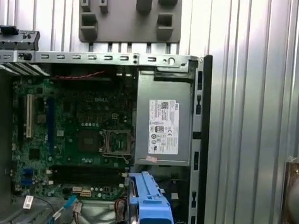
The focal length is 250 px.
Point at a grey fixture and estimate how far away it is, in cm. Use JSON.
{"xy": [131, 17], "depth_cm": 49.9}
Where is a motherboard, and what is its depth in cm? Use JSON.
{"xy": [81, 133], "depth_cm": 50.4}
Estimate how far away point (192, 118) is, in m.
0.352
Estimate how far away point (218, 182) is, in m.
0.515
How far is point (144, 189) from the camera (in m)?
0.201
